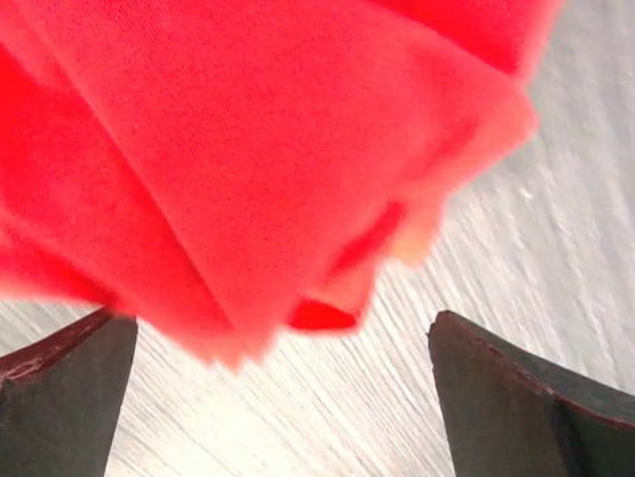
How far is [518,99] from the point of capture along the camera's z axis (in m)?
0.140

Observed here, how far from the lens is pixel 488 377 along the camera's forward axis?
10.8 centimetres

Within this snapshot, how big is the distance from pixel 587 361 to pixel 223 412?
0.174 meters

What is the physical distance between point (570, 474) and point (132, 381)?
0.675 feet

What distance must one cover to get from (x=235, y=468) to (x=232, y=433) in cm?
2.9

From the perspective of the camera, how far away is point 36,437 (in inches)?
3.46

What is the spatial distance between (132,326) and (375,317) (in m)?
0.111

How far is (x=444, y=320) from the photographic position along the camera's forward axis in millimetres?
139

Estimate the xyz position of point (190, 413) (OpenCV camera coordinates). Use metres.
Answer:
(-0.063, 0.086, 0.251)

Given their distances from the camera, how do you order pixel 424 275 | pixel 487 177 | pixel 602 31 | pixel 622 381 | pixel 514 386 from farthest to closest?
pixel 622 381 > pixel 424 275 > pixel 487 177 > pixel 602 31 > pixel 514 386

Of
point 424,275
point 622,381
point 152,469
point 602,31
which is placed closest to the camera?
point 602,31

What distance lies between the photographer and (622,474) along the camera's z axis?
2.61 inches

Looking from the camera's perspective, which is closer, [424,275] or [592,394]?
[592,394]

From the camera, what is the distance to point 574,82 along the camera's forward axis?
0.582 ft

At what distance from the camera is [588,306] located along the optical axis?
0.747 ft

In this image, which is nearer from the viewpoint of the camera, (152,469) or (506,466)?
(506,466)

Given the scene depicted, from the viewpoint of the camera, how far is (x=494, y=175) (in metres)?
0.193

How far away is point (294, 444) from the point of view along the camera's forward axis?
26.6cm

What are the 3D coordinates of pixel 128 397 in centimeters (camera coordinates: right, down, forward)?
(-9.1, 7.7, 24.4)

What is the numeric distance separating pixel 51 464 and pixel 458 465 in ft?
0.299

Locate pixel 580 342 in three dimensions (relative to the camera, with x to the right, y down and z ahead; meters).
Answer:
(0.118, 0.047, 0.238)

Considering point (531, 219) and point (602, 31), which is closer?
point (602, 31)

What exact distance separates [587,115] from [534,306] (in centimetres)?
8.3
